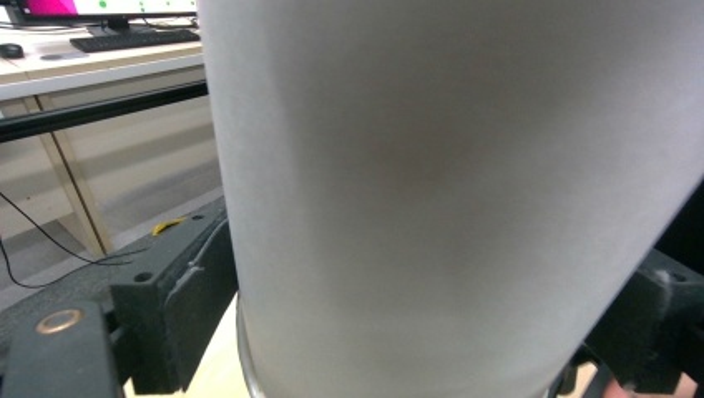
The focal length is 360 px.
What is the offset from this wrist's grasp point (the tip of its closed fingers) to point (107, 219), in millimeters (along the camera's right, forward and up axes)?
(-1089, 1460, -82)

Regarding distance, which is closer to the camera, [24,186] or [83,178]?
[24,186]

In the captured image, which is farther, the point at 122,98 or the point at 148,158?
the point at 148,158

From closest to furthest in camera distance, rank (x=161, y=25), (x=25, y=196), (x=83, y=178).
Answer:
(x=25, y=196), (x=83, y=178), (x=161, y=25)

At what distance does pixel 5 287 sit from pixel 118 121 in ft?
2.301

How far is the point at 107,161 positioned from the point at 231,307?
3.664 feet

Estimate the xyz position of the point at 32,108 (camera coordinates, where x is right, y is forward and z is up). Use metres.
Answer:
(-0.936, 1.046, 0.266)

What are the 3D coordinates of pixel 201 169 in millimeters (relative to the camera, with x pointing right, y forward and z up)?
(-848, 2022, 165)

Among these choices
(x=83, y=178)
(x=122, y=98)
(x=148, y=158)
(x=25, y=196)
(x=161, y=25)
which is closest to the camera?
(x=122, y=98)

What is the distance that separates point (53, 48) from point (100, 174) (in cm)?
44.4

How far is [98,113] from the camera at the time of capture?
87.5cm

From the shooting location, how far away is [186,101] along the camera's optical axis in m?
1.514

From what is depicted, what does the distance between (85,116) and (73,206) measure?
1.969 ft

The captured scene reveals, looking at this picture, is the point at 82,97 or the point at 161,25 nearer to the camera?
the point at 82,97

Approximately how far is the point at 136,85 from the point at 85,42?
0.246 m

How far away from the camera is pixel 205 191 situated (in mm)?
1927

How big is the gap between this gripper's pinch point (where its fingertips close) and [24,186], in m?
1.466

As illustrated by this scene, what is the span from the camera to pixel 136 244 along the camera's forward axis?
151.7cm

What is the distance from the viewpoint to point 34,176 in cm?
114.6

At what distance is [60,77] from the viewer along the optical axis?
1066 mm

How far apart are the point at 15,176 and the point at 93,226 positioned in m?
0.322

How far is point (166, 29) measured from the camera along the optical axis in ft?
5.321

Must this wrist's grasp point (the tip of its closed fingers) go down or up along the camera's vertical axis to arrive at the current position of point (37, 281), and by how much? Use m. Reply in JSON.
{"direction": "down", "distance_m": 0.290}

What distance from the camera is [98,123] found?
4.091ft

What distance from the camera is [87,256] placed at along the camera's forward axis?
4.657 feet

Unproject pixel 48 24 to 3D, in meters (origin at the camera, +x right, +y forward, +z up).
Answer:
(-1.183, 1.396, 0.685)
